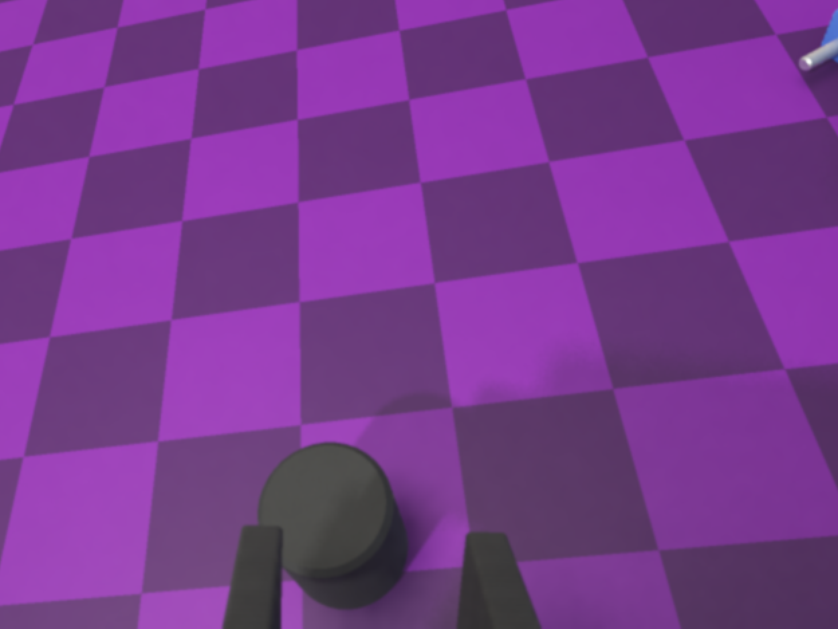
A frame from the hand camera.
- What is the fingertip distance to the cylinder?
- 0.028 m
- How far apart are the fingertips and point [189, 486]?
- 0.085 m
- Please state the horizontal and vertical adjustment that aligns the gripper's axis with point [785, 0].
- 0.149 m to the right; 0.108 m up
- Which direction along each gripper axis, and how far, to get the fingertips on point [448, 609]?
- 0.020 m to the right; 0.032 m down; 0.035 m forward
